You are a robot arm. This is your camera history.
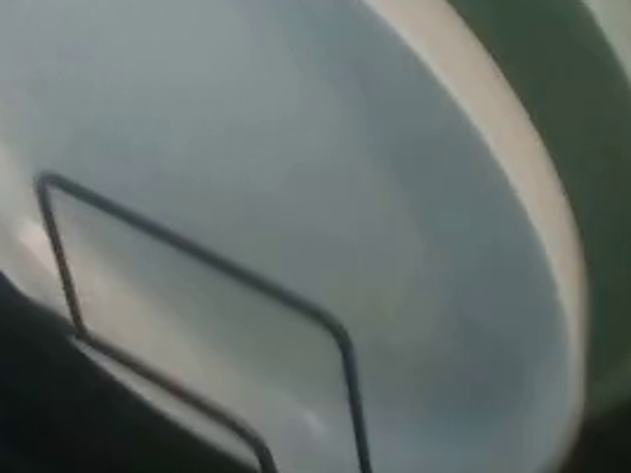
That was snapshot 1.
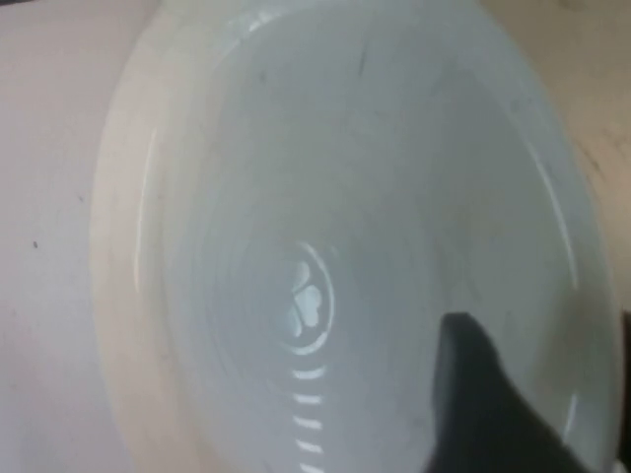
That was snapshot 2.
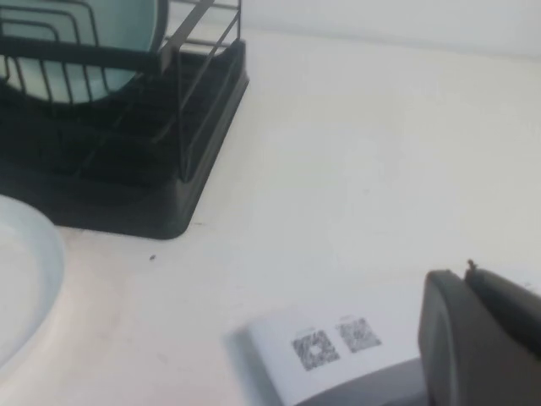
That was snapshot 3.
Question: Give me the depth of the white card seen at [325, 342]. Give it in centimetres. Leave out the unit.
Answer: 26.7

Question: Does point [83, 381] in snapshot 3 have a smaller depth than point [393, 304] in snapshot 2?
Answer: Nope.

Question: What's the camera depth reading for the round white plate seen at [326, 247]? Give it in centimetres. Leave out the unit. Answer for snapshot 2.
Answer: 18.4

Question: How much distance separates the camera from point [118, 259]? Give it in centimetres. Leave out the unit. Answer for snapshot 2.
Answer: 24.9

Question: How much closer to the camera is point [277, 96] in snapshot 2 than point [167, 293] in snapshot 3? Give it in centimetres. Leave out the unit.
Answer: 12.7

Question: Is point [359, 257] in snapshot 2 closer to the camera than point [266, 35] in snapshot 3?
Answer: Yep.

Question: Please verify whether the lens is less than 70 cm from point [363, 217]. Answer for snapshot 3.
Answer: Yep.

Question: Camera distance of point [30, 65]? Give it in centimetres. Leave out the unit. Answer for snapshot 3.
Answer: 38.4

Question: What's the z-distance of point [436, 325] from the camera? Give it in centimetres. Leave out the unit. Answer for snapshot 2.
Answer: 16.3

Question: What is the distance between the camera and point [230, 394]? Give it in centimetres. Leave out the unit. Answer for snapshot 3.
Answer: 26.2

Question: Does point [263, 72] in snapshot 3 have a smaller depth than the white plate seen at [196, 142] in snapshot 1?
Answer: Nope.

